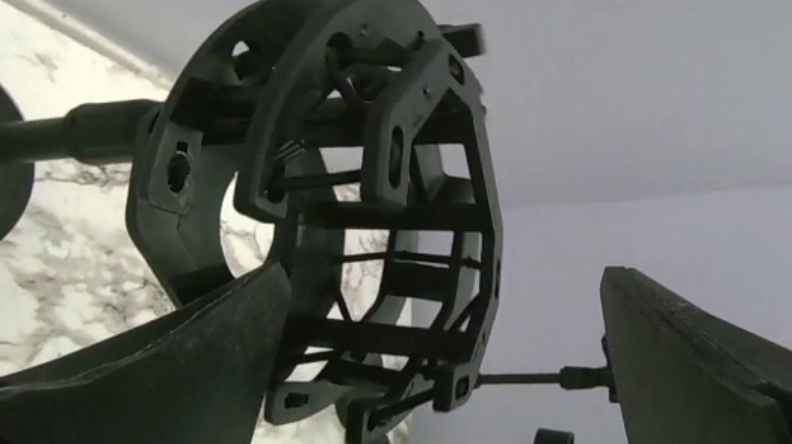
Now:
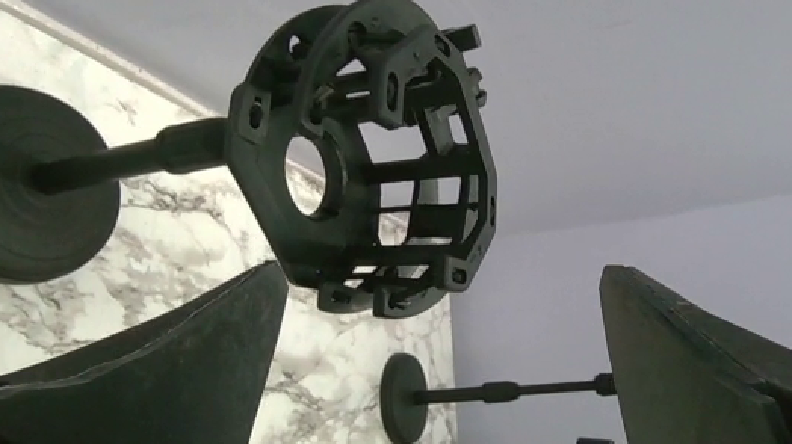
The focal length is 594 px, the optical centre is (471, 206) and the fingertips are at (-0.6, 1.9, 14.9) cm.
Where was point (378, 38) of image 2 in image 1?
[368, 56]
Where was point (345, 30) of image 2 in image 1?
[323, 47]
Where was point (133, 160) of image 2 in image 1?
[38, 142]
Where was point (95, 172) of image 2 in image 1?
out of view
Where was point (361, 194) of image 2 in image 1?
[320, 239]
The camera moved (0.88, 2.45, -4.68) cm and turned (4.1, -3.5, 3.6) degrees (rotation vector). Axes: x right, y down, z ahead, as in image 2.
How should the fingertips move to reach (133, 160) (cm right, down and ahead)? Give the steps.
Same point in image 1: (38, 142)
Lens distortion: small
With the camera's turn undone = (38, 142) rotated by (-4.1, 3.5, -3.6) degrees = (91, 211)
Disparity in y = 211 - 160 = 51 px
Pixels from centre = 211 - 206 = 5 px
Depth = (focal length * move down - pixels from centre * move ahead) / disparity = (594 * 2.45 - 5 * (-4.68)) / 51 = (1455.3 - (-23.4)) / 51 = 1478.7 / 51 = 29.0 cm
Right of the camera: about -16.7 cm
Down from the camera: about -2.3 cm
Offset = (right, down, depth) - fingertips = (-16.7, -2.3, 29.0) - (-0.6, 1.9, 14.9) = (-16.1, -4.2, 14.1) cm
Between the fingers? no
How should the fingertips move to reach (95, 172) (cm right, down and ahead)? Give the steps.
Same point in image 1: out of view, so can't triangulate
Depth: about 30.3 cm
Right of the camera: about -19.4 cm
Down from the camera: about -1.7 cm
Offset = (right, down, depth) - fingertips = (-19.4, -1.7, 30.3) - (-0.6, 1.9, 14.9) = (-18.8, -3.6, 15.4) cm
Between the fingers? no
